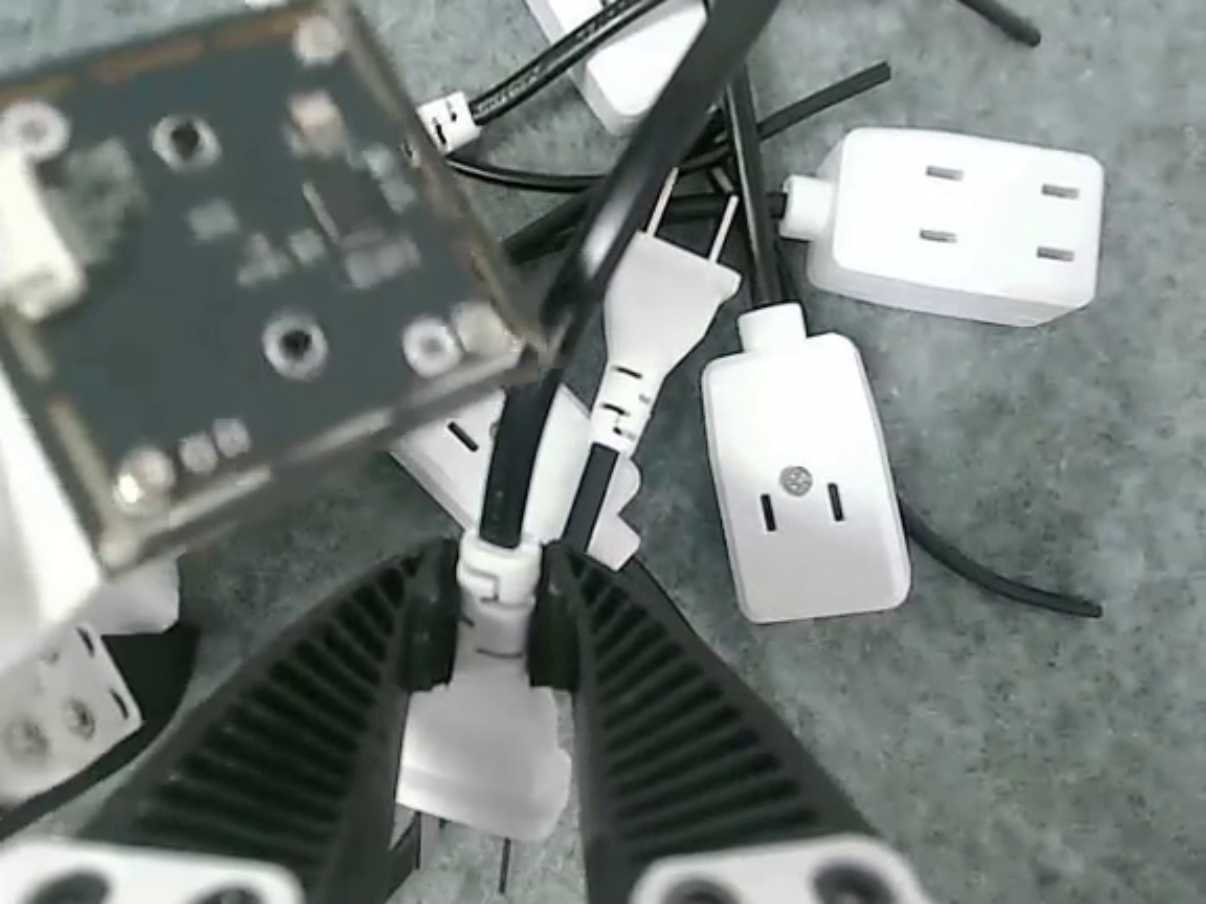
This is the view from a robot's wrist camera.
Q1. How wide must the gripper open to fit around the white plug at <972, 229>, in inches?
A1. 1.3

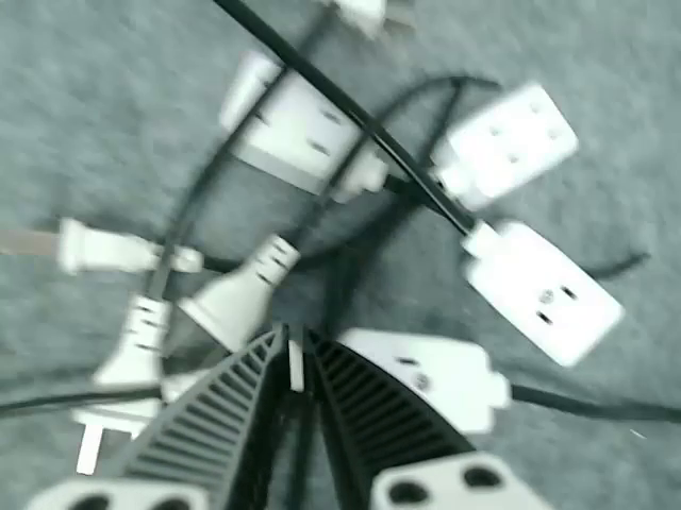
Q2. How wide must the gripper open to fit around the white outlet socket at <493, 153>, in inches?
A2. 1.2

